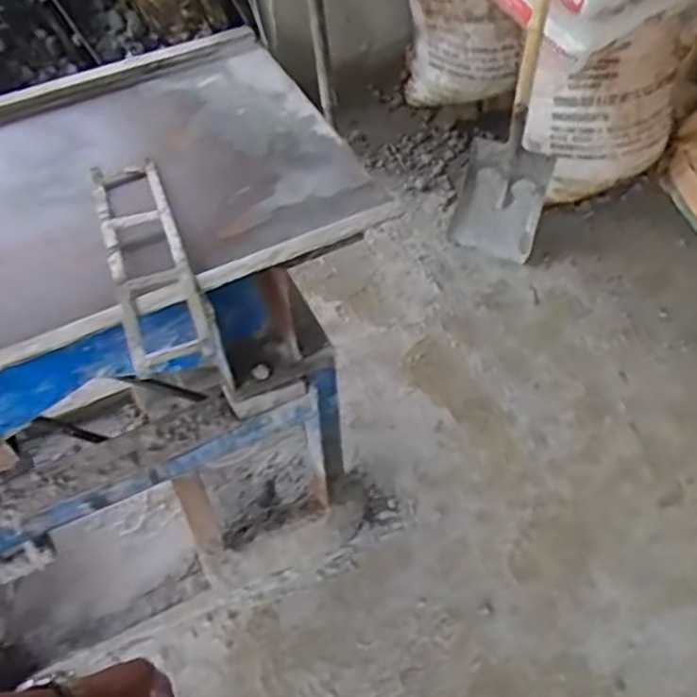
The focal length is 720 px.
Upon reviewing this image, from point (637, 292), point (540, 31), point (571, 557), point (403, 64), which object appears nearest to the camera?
point (571, 557)

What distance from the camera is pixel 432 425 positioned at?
1.716 meters

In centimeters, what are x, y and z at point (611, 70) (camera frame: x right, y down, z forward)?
(70.2, -74.3, 191.6)

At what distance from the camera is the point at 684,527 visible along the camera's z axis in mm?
1547

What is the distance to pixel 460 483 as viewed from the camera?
1.622m

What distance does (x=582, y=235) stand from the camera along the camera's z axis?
2128 mm

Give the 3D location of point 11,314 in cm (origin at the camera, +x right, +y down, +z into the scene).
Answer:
(-43.0, -4.3, 91.7)

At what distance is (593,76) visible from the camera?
6.314 ft

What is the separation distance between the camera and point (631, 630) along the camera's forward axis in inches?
55.56

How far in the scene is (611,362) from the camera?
1842 mm

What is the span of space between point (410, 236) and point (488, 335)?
1.372 feet

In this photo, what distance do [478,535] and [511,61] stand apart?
1465mm

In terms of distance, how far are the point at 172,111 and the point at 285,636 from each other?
3.313 feet

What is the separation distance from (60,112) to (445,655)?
3.894ft

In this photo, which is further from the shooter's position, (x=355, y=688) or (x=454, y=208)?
(x=454, y=208)

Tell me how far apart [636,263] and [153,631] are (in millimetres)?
1584

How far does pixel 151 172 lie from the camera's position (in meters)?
0.984

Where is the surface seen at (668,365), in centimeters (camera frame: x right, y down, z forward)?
(82.8, 4.3, 185.8)

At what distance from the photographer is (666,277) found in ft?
6.622

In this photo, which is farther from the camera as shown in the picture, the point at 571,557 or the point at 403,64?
the point at 403,64

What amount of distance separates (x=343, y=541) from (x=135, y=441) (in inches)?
25.79

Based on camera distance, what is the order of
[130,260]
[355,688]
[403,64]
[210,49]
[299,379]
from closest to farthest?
[130,260] < [299,379] < [210,49] < [355,688] < [403,64]

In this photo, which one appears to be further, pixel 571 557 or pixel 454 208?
pixel 454 208
